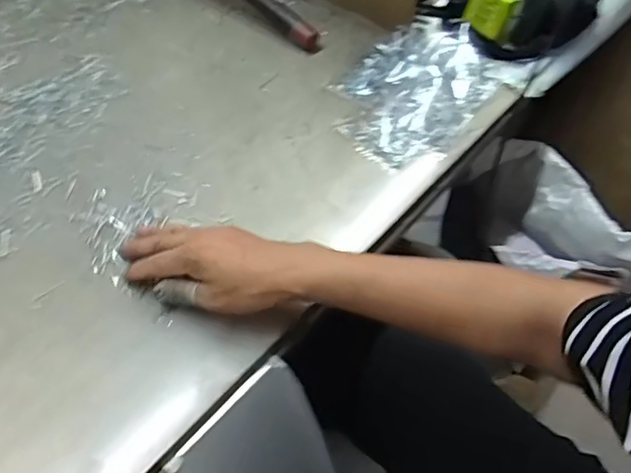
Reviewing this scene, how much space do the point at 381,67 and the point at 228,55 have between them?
18.9 cm

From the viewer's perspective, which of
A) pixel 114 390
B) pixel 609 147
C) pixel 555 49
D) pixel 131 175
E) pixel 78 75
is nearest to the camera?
pixel 114 390

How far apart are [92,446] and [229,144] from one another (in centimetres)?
32.7

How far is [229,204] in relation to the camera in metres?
0.538

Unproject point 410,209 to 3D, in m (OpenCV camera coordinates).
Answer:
(0.095, -0.026, 0.556)

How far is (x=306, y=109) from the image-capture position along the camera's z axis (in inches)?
24.75

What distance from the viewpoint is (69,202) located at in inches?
20.42

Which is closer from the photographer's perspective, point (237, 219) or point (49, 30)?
point (237, 219)

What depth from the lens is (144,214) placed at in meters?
0.509

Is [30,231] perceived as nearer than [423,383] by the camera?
Yes

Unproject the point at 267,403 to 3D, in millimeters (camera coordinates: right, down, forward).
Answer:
(-39, 136, 439)

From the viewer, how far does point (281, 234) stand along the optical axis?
0.538 metres

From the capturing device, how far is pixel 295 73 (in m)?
0.673

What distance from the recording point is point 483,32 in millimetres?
712

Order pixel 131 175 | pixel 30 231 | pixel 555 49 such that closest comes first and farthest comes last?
pixel 30 231 → pixel 131 175 → pixel 555 49

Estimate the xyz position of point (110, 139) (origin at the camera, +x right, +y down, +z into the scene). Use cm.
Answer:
(-21.7, -10.2, 58.1)

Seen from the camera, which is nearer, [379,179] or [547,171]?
[379,179]

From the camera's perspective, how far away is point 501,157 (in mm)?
821

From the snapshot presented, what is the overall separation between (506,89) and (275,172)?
0.320 metres

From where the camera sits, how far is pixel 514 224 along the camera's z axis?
0.821 meters

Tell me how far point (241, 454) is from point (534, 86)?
1.830ft

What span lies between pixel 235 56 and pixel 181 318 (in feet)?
1.248

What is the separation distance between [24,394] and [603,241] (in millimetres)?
653
